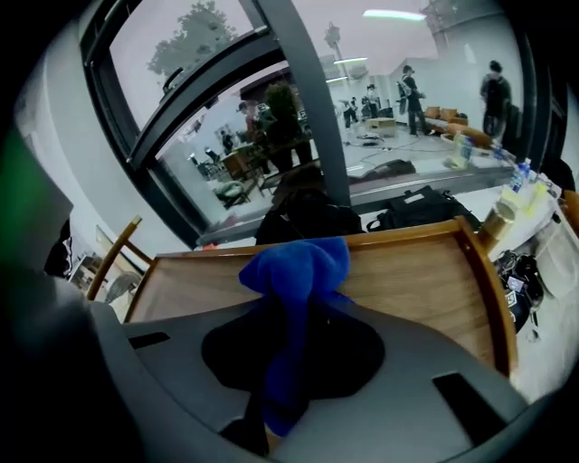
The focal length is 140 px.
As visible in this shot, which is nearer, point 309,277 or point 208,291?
point 309,277

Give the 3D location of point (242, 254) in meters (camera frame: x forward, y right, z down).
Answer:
(0.174, -0.071, 0.032)

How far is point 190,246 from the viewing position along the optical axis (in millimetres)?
758

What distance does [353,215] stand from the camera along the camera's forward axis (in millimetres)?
477

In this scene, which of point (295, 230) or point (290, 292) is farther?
point (295, 230)

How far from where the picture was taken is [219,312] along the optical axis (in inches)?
2.46

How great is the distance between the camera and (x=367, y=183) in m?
0.610

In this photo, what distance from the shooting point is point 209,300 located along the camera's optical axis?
0.492 feet

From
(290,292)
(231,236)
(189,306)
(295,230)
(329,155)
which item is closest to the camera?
(290,292)

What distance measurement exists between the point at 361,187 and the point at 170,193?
108.8 cm

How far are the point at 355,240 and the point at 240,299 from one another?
0.447 ft

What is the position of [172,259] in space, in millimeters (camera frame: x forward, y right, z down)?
(264, -302, 70)

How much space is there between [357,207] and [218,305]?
55.2 centimetres

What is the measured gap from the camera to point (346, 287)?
0.108 meters

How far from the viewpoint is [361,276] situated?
10.8cm

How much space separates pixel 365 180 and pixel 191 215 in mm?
1090

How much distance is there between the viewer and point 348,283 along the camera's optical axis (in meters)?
0.109

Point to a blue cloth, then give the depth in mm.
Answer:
(298,267), 100 mm
